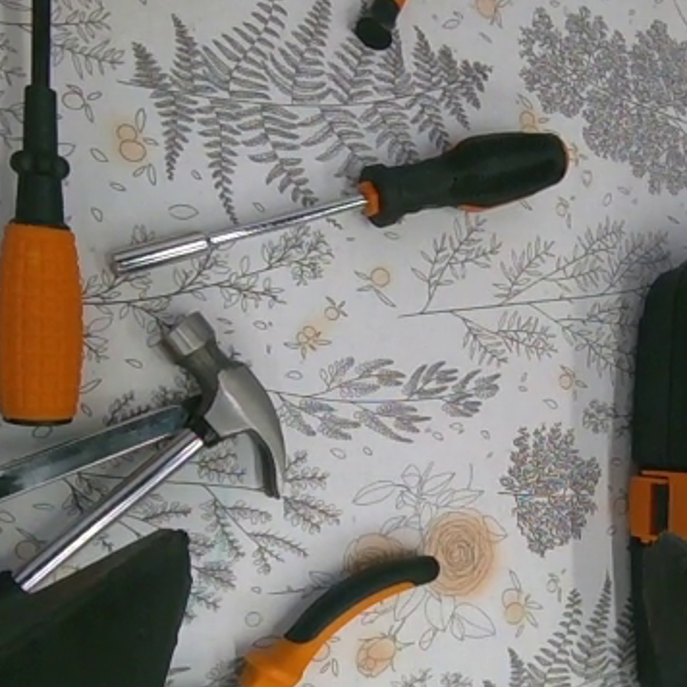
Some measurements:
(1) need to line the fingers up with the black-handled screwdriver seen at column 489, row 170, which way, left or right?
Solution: right
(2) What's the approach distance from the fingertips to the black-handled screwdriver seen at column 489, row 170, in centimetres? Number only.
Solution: 20.5
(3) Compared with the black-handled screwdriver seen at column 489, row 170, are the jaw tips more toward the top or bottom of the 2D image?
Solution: bottom
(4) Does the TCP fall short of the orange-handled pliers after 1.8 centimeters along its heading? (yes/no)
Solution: yes
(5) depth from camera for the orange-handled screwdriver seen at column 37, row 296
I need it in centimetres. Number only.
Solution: 23.3
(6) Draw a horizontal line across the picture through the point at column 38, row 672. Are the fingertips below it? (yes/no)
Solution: no
